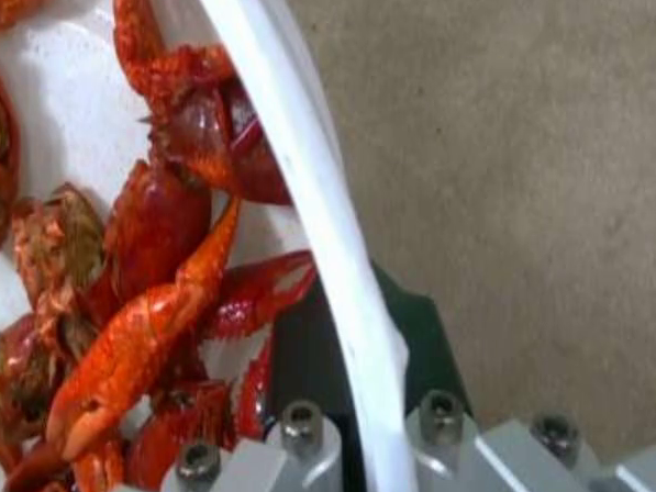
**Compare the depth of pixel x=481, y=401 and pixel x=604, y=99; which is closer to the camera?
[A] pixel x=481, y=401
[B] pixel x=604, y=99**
[B] pixel x=604, y=99

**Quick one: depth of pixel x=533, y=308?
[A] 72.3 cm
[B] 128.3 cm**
[A] 72.3 cm

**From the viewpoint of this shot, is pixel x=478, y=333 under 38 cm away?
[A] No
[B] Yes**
[A] No

